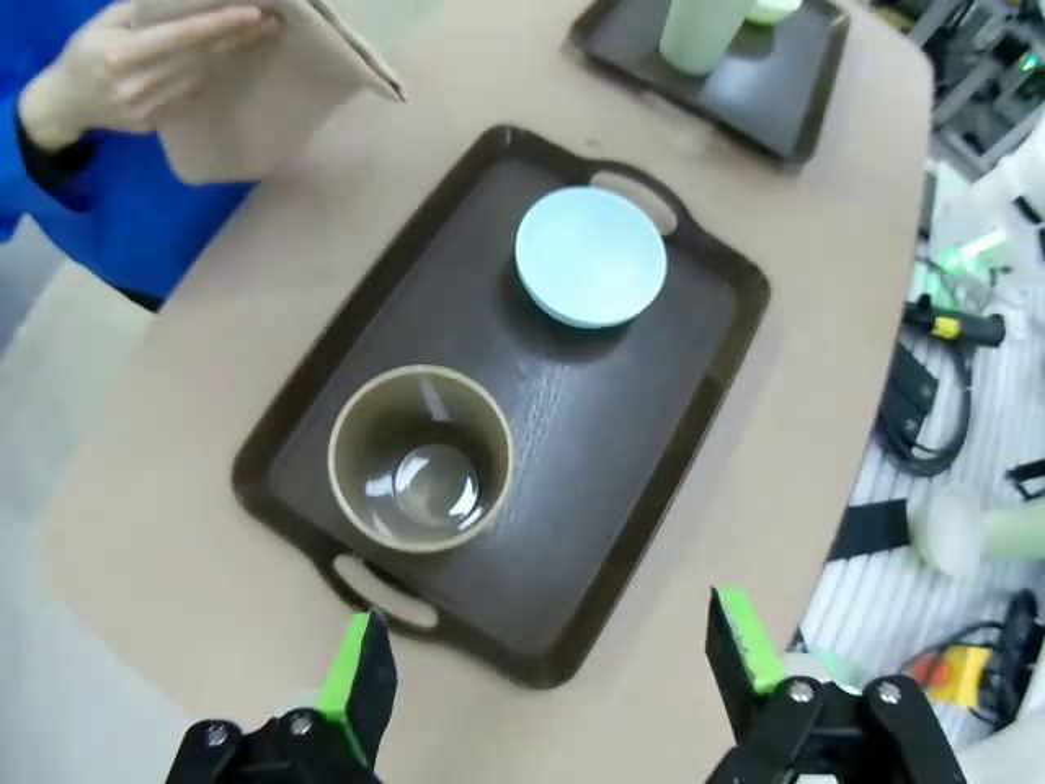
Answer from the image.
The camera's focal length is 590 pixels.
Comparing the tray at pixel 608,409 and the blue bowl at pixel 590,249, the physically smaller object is the blue bowl.
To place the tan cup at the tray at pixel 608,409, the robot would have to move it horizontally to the right in the image.
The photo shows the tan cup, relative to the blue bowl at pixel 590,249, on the left.
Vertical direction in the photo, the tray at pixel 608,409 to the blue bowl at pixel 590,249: up.
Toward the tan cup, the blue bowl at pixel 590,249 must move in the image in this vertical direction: down.
